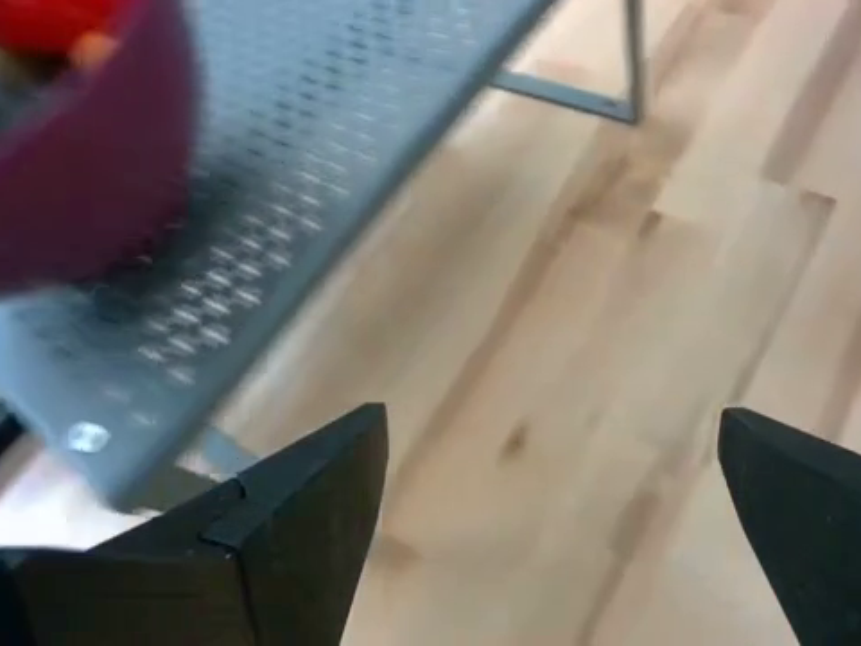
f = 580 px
Operator: What's the approach distance from the fingertips to the red ball? No need to be exact.
Robot: Looks like 9 centimeters.
Operator: Say how far the tool tip is from the purple two-handled colander bowl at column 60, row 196. No need to be exact.
Robot: Approximately 14 centimeters.
Operator: How much do the fingers need to go left or right to get in line with the red ball? No need to be exact.
Robot: For the red ball: 15 centimeters left.
Operator: Robot, how far up or down in your own frame do you need to shift to line up with the red ball? No need to be exact.
Robot: That's 8 centimeters up, gripper frame.
